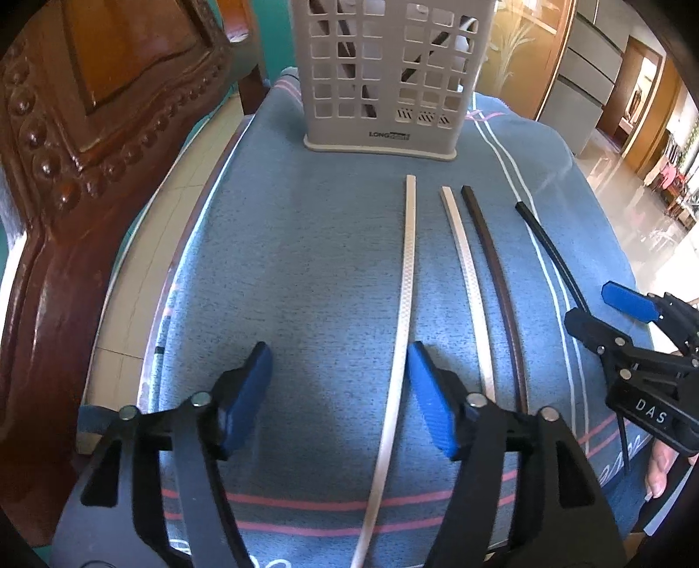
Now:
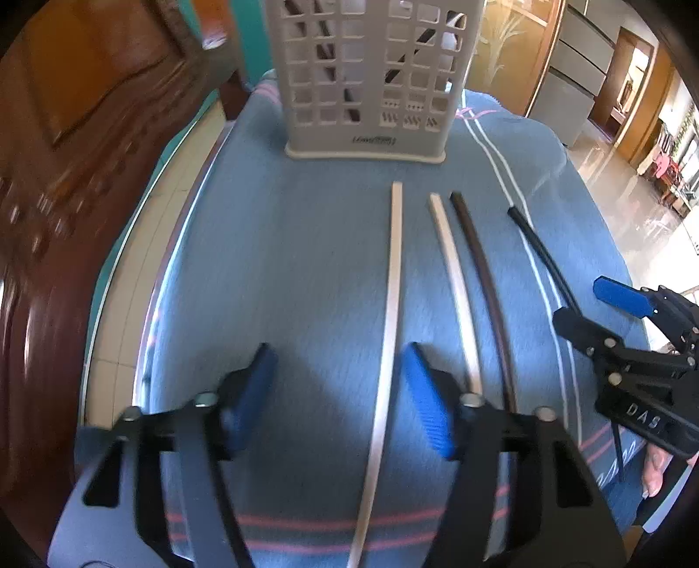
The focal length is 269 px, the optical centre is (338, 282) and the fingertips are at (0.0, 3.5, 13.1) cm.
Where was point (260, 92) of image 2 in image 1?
[279, 87]
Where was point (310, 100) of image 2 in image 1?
[329, 95]
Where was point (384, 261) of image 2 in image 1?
[398, 247]
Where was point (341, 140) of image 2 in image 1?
[358, 134]
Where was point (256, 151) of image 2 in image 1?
[274, 142]
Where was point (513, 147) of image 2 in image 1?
[520, 148]
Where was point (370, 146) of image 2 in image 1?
[385, 141]
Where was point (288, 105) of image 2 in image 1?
[308, 99]
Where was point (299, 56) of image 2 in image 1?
[320, 52]
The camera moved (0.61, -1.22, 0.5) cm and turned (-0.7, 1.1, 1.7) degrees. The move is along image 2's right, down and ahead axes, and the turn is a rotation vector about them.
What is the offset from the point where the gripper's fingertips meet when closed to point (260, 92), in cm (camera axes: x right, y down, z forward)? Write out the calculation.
In image 1: (279, 87)
Lens distortion: too large to triangulate
Estimated depth ≈ 20.6 cm
Right of the camera ≈ -7.5 cm
Down from the camera ≈ -18.4 cm
From the fingertips = (right, down, depth) − fingertips = (-7.5, -18.4, 20.6) − (0.0, 3.5, 13.1) = (-7.5, -21.9, 7.5) cm
Between the fingers? no
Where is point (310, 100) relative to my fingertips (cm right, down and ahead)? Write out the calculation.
In image 1: (329, 95)
Lens distortion: too large to triangulate
Estimated depth ≈ 15.8 cm
Right of the camera ≈ -1.9 cm
Down from the camera ≈ -12.8 cm
From the fingertips = (right, down, depth) − fingertips = (-1.9, -12.8, 15.8) − (0.0, 3.5, 13.1) = (-1.9, -16.3, 2.7) cm
Between the fingers? no
